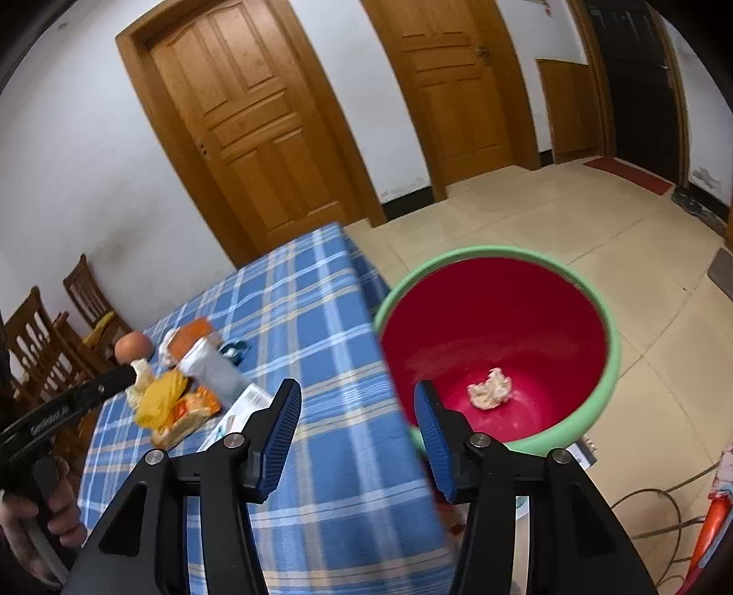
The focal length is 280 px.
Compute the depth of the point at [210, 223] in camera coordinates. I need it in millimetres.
1443 millimetres

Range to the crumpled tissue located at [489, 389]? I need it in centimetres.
40.0 centimetres

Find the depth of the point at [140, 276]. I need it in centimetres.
148.3 centimetres

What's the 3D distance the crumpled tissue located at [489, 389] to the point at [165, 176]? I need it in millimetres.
1775 millimetres

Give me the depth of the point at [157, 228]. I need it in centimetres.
135.1 centimetres

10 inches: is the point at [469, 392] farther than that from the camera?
yep

